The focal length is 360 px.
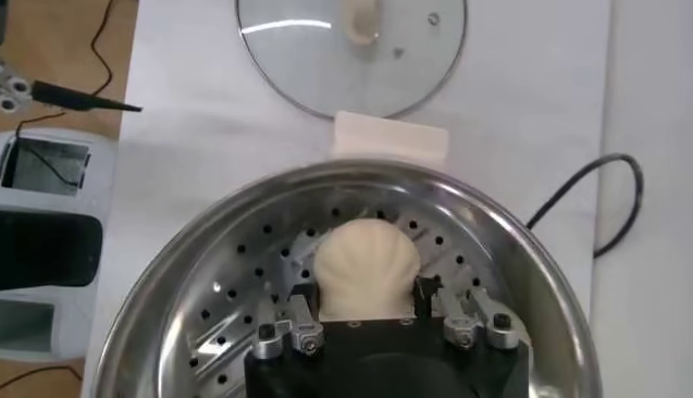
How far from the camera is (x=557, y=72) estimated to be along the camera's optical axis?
1.493 ft

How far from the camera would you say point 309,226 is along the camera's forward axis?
27.8 cm

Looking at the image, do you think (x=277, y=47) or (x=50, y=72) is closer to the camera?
(x=277, y=47)

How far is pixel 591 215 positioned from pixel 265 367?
0.470m

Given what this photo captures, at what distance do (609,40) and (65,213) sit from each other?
1099 millimetres

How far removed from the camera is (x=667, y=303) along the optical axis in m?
0.459

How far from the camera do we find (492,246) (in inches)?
10.45

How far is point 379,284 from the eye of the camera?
0.217 meters

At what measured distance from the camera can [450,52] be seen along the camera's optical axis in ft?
1.433

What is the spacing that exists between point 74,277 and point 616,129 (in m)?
1.089

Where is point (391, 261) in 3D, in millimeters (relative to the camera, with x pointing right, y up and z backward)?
(28, -39, -223)

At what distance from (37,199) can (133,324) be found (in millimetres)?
861

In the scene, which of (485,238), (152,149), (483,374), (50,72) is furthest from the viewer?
(50,72)

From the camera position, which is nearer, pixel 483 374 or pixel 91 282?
pixel 483 374

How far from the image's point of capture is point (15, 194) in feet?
2.806

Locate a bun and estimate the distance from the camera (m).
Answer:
(366,265), 0.220 m

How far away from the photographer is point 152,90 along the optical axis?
16.65 inches

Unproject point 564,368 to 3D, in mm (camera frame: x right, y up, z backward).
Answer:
(143, -111, -230)
